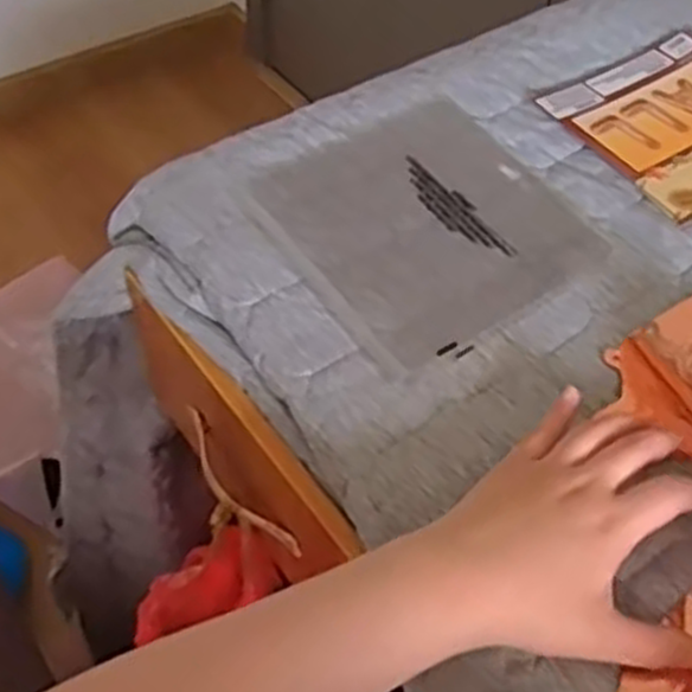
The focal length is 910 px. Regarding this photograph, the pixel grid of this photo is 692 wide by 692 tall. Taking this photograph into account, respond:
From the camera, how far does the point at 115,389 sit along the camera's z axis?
79.7cm

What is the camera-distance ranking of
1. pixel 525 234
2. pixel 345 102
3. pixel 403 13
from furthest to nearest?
pixel 403 13 → pixel 345 102 → pixel 525 234

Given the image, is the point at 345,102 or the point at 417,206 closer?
the point at 417,206

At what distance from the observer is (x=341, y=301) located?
1.930 feet

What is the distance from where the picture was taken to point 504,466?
48.8cm

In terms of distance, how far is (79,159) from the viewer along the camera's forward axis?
172.6 cm

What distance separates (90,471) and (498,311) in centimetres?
42.3

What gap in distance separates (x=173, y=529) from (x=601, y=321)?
16.90 inches

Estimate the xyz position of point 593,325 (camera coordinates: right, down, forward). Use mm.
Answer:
(159, -13, 580)

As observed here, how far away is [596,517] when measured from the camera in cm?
45.0

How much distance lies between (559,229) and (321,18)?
139.0 cm

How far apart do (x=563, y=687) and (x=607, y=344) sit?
0.210 metres

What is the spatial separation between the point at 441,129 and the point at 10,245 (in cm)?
117.9

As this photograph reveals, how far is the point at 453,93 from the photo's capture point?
28.03 inches

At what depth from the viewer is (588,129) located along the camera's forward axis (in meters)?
0.691

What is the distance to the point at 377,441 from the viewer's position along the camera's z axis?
0.521 m

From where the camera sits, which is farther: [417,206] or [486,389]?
[417,206]

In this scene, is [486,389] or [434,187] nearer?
[486,389]

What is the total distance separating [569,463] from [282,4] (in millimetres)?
1576

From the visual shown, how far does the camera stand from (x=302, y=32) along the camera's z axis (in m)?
1.888

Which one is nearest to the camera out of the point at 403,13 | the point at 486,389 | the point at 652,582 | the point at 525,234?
the point at 652,582

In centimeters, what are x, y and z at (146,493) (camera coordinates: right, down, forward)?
(-16.5, 12.1, 80.3)

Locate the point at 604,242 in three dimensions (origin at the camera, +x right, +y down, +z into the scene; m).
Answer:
(0.183, -0.073, 0.631)
